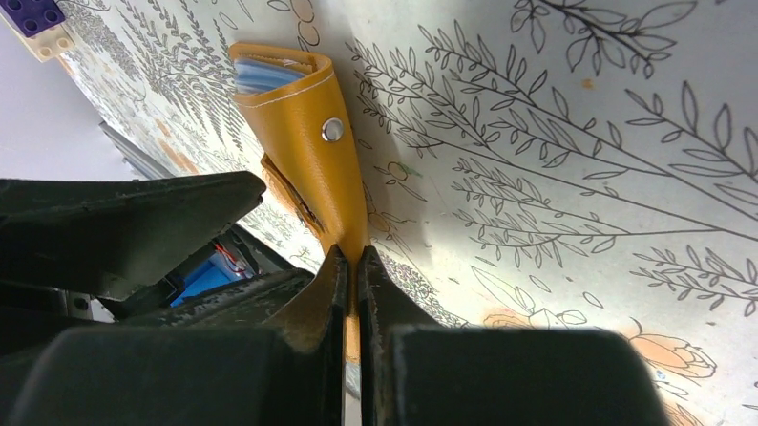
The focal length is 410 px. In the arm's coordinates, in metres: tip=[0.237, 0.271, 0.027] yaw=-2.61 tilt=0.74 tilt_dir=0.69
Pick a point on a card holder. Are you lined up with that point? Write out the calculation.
Card holder: at (295, 115)
Going straight down, the gripper lands at: (396, 209)
Error right in the picture ≈ -0.020 m
Error up in the picture ≈ 0.055 m
Picture right, in the arm's axes = (cos(yaw), sin(yaw)) = (cos(-2.61), sin(-2.61)) = (-0.862, -0.507)
Picture up, in the arm's axes = (-sin(yaw), cos(yaw)) = (0.507, -0.862)
Move = error right · picture right + error up · picture up = -0.020 · (-0.862, -0.507) + 0.055 · (0.507, -0.862) = (0.045, -0.037) m
Target = tip + move = (0.237, 0.271) + (0.045, -0.037) = (0.282, 0.234) m
Length of the move = √(0.045² + (-0.037)²) = 0.058 m
Lined up (within 0.02 m)? 0.058 ≥ 0.02, so no
